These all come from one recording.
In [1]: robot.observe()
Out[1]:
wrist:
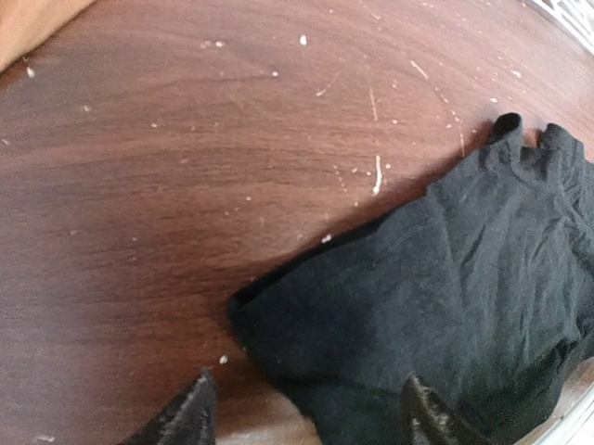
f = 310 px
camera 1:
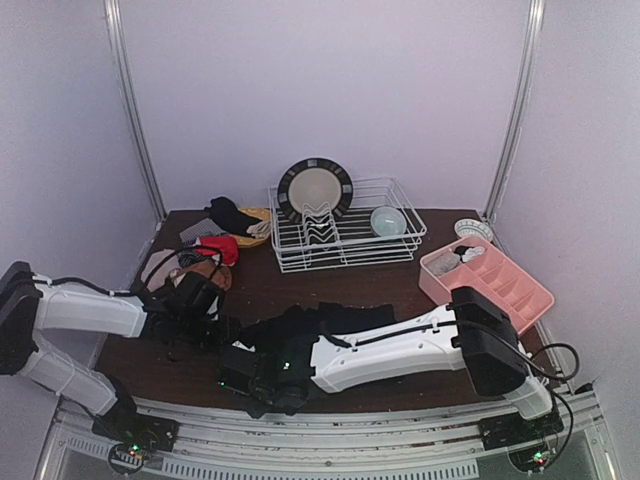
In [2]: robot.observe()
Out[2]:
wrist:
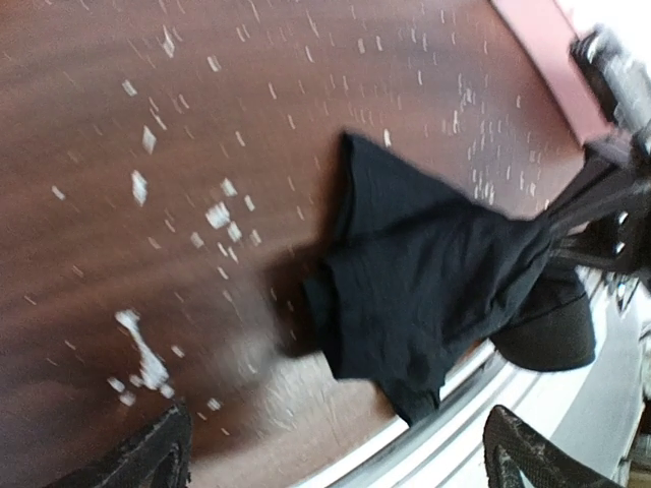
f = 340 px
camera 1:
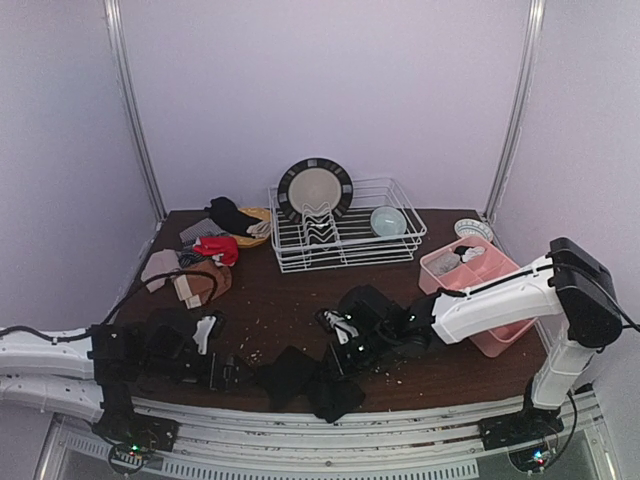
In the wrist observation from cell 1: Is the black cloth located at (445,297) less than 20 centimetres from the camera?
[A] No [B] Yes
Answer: [B] Yes
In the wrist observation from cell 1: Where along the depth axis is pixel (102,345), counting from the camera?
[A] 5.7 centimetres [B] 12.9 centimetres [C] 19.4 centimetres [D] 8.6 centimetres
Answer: [D] 8.6 centimetres
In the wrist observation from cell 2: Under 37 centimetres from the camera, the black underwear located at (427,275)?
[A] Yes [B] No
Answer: [A] Yes
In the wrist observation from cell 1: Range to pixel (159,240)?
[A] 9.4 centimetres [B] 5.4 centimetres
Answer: [A] 9.4 centimetres
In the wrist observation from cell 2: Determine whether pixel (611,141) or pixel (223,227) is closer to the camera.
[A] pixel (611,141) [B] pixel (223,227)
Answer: [B] pixel (223,227)
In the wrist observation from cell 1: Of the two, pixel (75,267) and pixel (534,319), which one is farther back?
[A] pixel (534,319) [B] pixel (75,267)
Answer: [A] pixel (534,319)
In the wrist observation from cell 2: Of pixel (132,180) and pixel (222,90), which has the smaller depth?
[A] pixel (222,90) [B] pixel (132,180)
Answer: [B] pixel (132,180)
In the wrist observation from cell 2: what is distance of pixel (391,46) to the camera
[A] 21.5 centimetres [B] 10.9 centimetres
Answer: [A] 21.5 centimetres
